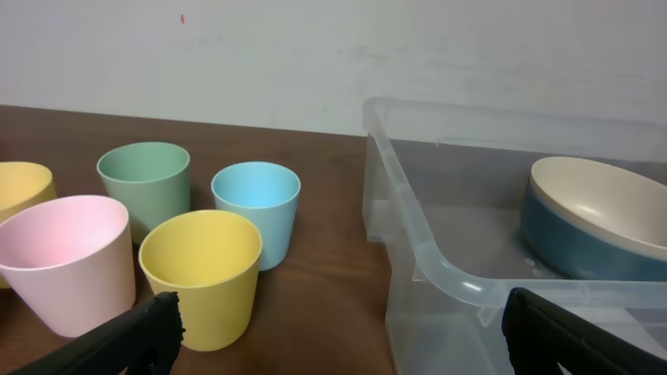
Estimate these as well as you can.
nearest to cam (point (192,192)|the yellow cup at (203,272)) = The yellow cup at (203,272)
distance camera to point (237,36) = 52.9 centimeters
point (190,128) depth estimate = 57.9 centimeters
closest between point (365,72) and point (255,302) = Point (255,302)
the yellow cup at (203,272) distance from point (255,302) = 5.3 centimeters
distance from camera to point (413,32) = 52.5 centimeters
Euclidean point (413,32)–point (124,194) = 45.7 centimeters
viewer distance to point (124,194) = 28.4 centimeters
